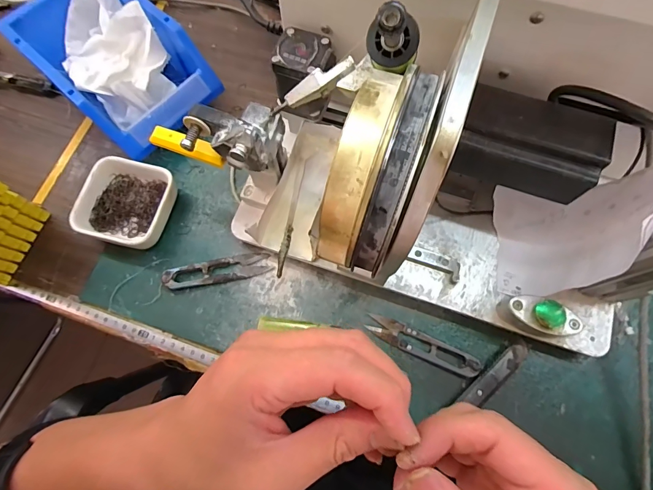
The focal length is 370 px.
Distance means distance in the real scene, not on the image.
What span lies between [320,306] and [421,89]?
0.222m

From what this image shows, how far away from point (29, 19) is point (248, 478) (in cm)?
46.1

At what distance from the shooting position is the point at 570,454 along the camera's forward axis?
312mm

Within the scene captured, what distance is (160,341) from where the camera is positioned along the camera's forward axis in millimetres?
343

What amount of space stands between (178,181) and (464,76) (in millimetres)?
308

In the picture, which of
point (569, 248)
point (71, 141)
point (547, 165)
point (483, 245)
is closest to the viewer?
point (547, 165)

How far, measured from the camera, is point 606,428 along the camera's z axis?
0.317 meters

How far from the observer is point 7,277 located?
357 mm

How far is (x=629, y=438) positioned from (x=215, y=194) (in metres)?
0.435

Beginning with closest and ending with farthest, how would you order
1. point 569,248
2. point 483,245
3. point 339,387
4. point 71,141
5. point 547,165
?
point 339,387 < point 547,165 < point 569,248 < point 483,245 < point 71,141

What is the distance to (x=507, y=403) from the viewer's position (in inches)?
12.66

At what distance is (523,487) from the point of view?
0.538 ft

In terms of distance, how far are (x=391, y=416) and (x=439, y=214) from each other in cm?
23.6

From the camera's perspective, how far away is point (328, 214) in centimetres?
19.8

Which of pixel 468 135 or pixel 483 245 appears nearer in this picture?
pixel 468 135

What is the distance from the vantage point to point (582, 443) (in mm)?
314

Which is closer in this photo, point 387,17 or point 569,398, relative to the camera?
point 387,17

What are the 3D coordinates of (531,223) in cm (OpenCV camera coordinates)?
(19.1, -2.0, 34.4)

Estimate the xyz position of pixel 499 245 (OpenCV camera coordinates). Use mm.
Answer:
(161, 0, 343)

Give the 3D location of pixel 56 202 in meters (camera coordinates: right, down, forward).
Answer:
(-0.287, -0.045, 0.394)

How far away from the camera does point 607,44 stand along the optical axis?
0.270 metres

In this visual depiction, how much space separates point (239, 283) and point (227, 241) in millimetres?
45

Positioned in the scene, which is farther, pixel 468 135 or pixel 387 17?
pixel 468 135
